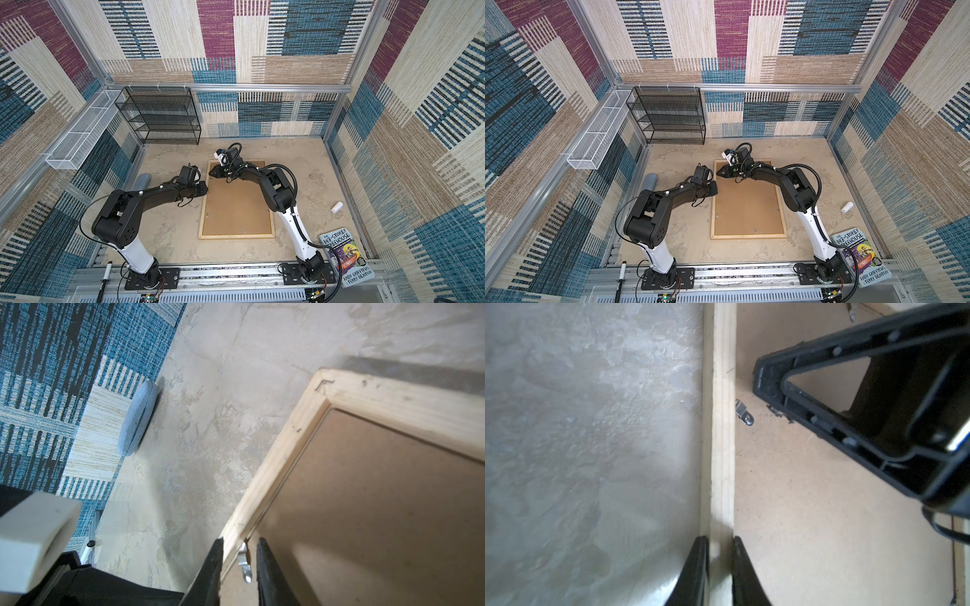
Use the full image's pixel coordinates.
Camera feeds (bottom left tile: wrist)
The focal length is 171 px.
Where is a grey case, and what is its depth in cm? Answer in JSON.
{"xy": [136, 418], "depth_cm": 34.0}
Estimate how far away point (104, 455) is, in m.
0.49
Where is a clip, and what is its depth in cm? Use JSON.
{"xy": [245, 565], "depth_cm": 11.6}
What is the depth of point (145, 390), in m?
0.33
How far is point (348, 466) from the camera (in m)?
0.09
